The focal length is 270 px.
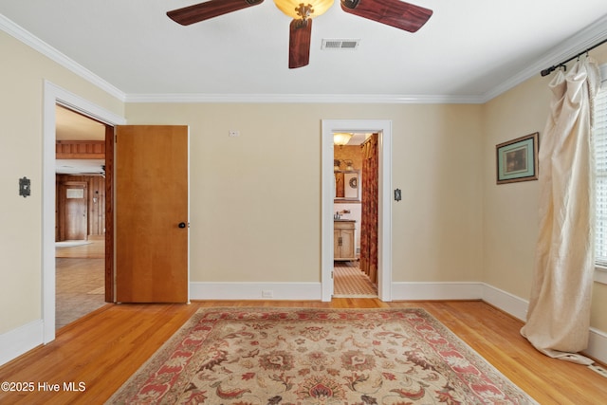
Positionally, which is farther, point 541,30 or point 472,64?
point 472,64

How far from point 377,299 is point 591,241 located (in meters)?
2.08

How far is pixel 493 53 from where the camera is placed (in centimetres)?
242

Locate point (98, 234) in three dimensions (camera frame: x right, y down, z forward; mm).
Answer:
(-7403, 1163, 9680)

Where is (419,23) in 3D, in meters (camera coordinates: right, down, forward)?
(0.66, -1.02, 1.52)

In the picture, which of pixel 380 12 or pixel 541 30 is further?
pixel 541 30

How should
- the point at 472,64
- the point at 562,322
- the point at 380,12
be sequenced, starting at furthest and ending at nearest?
1. the point at 472,64
2. the point at 562,322
3. the point at 380,12

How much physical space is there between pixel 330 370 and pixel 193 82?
123 inches

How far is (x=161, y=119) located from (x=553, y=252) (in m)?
4.28

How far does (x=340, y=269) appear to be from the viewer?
504cm

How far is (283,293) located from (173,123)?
2.55 m

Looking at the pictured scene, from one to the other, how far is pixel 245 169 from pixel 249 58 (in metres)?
1.30

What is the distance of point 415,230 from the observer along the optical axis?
134 inches

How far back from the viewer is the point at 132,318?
2.88 m

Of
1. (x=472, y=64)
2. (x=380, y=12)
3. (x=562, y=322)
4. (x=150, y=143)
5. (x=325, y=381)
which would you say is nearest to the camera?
(x=380, y=12)

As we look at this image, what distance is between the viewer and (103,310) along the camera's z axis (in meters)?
3.07

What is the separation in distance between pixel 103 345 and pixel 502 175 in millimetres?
4372

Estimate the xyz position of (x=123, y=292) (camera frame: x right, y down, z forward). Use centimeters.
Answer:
(-215, 108, 321)

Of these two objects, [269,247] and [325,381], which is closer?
[325,381]

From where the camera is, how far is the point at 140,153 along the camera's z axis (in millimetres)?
3230

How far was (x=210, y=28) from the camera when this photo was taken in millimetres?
2076

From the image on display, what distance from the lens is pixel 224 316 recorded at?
286cm

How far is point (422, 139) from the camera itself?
341 cm
